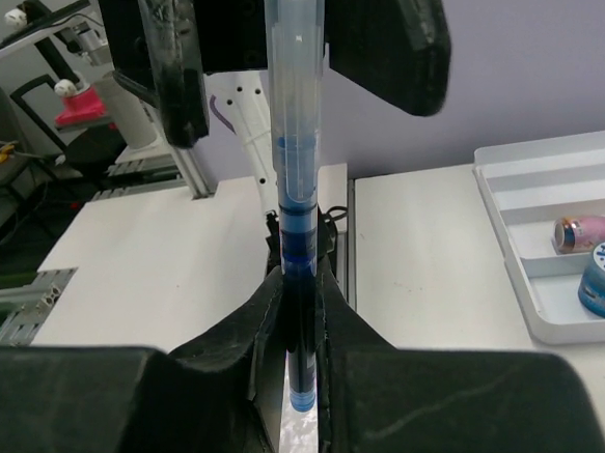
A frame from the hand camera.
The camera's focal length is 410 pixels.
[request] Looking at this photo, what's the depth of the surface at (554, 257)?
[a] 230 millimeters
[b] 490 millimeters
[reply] b
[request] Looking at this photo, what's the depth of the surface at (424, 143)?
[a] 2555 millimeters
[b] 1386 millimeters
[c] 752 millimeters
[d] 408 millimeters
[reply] c
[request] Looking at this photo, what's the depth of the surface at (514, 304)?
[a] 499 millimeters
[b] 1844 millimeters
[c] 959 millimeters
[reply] a
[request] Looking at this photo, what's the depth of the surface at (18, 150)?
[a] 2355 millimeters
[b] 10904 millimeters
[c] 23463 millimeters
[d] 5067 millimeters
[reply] a
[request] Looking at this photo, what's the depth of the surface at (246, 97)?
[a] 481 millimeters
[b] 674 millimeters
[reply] a
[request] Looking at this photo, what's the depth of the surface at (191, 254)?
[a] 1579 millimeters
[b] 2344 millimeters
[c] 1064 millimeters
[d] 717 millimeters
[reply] d
